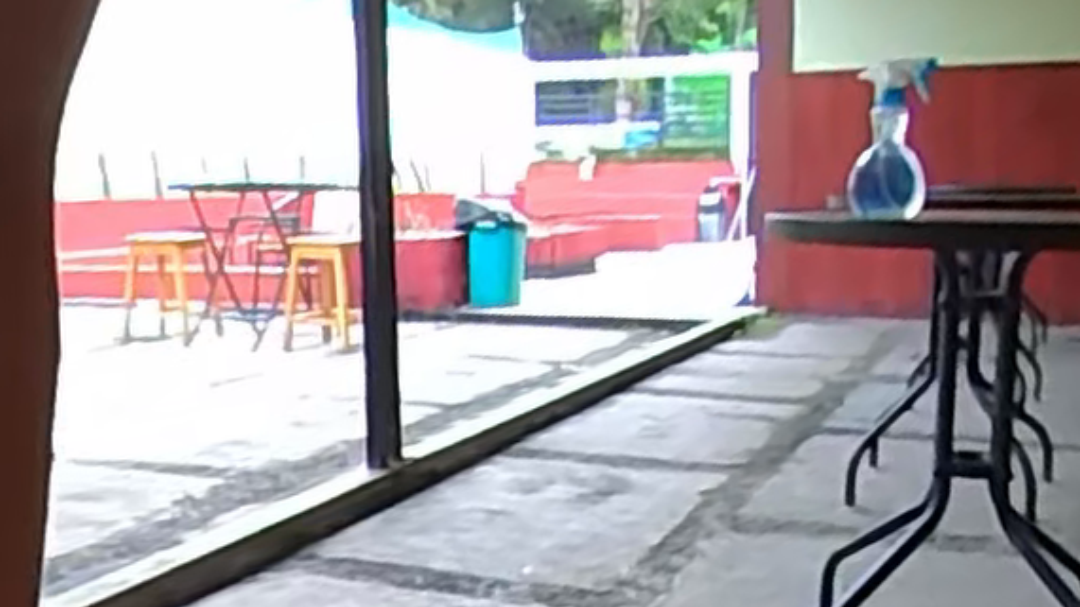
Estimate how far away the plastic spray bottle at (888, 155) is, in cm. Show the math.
Opposite edges: (900, 58), (886, 218)
True span ≈ 20.6 cm
Apparent span = √((900 - 886)² + (218 - 58)²) = 161 px
Focal length ≈ 1260 px
Distance = focal length · true span / apparent span = 1260 · 20.6 / 161 = 161.2 cm
